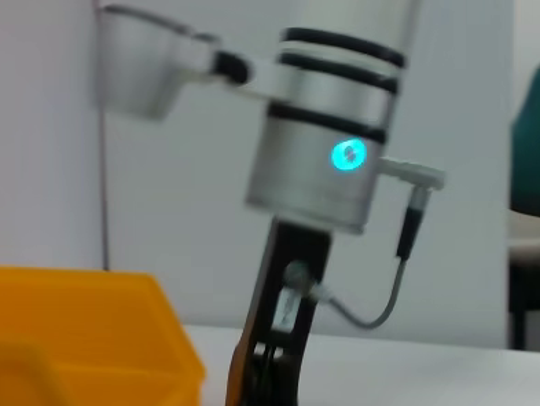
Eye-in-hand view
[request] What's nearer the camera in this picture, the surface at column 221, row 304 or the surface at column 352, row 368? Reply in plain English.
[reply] Between the surface at column 221, row 304 and the surface at column 352, row 368, the lens is nearest to the surface at column 352, row 368.
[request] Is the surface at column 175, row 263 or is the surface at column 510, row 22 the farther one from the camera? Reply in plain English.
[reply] Between the surface at column 175, row 263 and the surface at column 510, row 22, the more distant from the lens is the surface at column 175, row 263.
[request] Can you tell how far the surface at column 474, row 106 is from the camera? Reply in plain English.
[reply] Relative to the camera, the surface at column 474, row 106 sits at a depth of 30.1 in.
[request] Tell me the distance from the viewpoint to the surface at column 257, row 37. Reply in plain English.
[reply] The depth of the surface at column 257, row 37 is 31.6 in.
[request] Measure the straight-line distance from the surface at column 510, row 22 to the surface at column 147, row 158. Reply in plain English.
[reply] The distance from the surface at column 510, row 22 to the surface at column 147, row 158 is 14.7 in.
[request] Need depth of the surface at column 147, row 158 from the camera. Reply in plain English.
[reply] The camera is separated from the surface at column 147, row 158 by 33.5 in.
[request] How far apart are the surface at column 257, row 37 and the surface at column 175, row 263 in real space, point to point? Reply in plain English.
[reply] Taking depth into account, the surface at column 257, row 37 and the surface at column 175, row 263 are 9.6 in apart.
